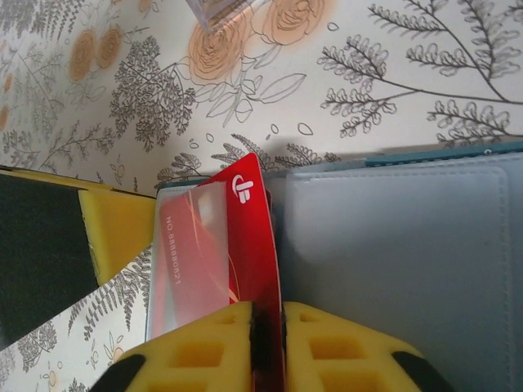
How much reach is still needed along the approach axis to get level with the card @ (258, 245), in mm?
11 mm
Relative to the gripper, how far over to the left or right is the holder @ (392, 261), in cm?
right 3.2 cm
